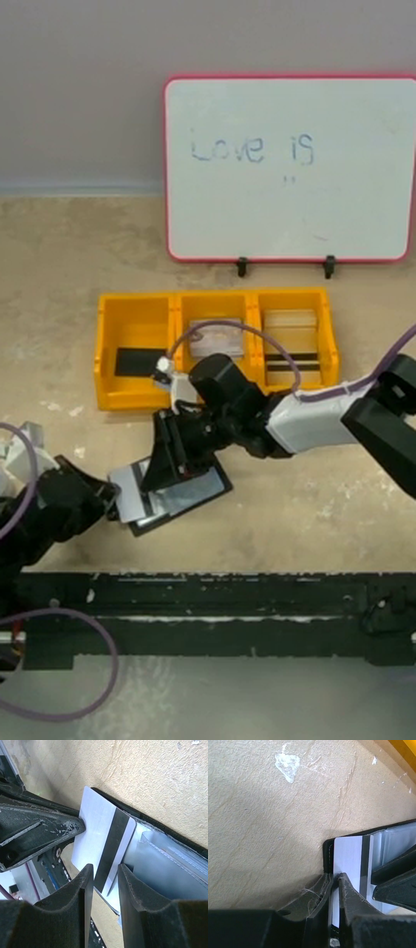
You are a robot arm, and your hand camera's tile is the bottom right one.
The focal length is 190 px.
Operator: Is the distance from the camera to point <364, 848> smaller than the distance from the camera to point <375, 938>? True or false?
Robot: False
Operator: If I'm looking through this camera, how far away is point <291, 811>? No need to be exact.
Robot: 13cm
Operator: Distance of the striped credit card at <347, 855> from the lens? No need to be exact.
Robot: 16cm
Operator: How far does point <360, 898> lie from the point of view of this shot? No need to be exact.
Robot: 9cm
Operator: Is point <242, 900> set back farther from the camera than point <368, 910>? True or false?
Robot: True
